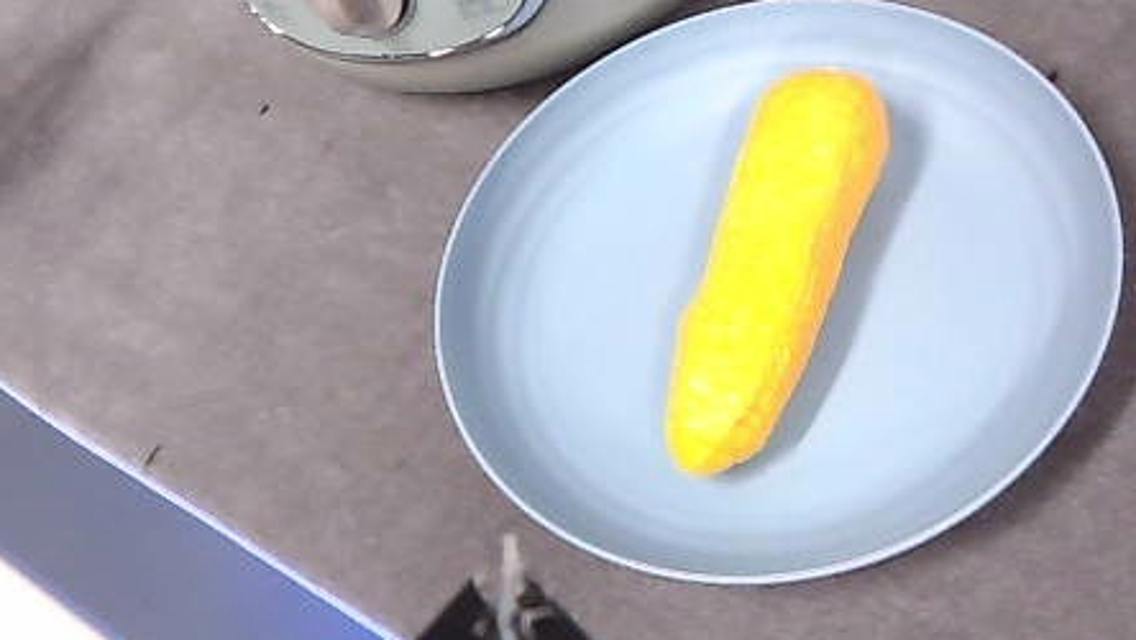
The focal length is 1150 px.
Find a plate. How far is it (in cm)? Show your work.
Position in the image: (970, 321)
Endpoints: (439, 352), (1118, 229)
Apparent size = sqrt((1118 - 439)^2 + (352 - 229)^2) = 690 px
Actual size: about 19.6 cm
Depth = focal length * actual size / apparent size = 1150 * 19.6 / 690 = 32.7 cm
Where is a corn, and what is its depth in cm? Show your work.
Position in the image: (817, 136)
Endpoints: (700, 473), (841, 72)
Apparent size = sqrt((841 - 700)^2 + (473 - 72)^2) = 425 px
Actual size: about 12.7 cm
Depth = focal length * actual size / apparent size = 1150 * 12.7 / 425 = 34.4 cm
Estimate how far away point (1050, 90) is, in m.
0.332
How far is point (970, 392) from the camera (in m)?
0.320
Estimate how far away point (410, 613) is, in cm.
35.2
